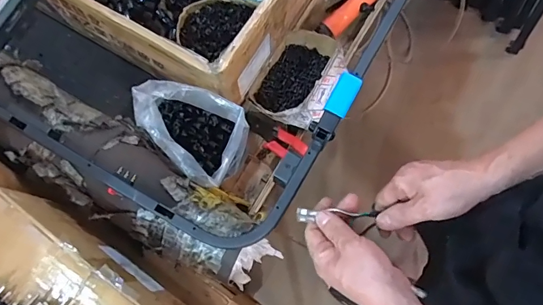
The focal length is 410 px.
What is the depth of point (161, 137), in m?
0.609
